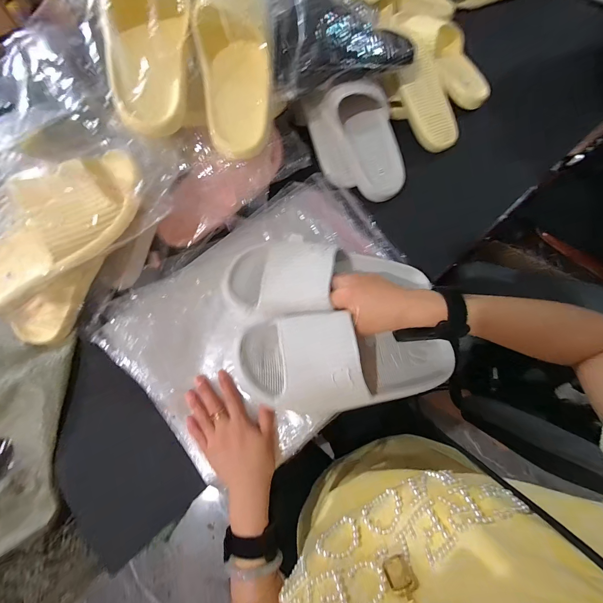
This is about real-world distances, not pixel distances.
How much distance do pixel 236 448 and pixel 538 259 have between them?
1091 mm

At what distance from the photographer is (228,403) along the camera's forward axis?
0.397 metres

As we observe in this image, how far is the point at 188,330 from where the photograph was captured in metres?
0.424

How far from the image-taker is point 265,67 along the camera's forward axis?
39.5cm

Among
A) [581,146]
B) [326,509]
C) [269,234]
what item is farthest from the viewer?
[581,146]

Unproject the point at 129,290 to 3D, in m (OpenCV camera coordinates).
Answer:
(-0.241, -0.016, 0.410)

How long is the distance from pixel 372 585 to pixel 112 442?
0.467 meters

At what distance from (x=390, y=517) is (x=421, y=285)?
285 mm

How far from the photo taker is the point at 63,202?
0.316m

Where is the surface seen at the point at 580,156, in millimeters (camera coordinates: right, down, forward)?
(563, -292, 589)

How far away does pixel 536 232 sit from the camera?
94.1 cm

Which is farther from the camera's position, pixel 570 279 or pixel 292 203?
pixel 570 279

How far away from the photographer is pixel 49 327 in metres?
0.424

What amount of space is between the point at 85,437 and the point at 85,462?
0.037 m

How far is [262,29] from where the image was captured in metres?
0.380

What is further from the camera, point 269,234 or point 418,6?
point 418,6

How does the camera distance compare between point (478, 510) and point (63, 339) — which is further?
point (63, 339)

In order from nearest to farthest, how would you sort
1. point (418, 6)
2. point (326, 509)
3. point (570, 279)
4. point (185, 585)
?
point (326, 509) → point (418, 6) → point (570, 279) → point (185, 585)

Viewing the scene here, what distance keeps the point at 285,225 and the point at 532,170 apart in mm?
846

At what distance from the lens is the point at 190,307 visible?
16.89 inches

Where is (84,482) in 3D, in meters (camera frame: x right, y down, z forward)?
(-0.327, 0.273, 0.439)

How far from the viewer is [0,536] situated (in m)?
0.415
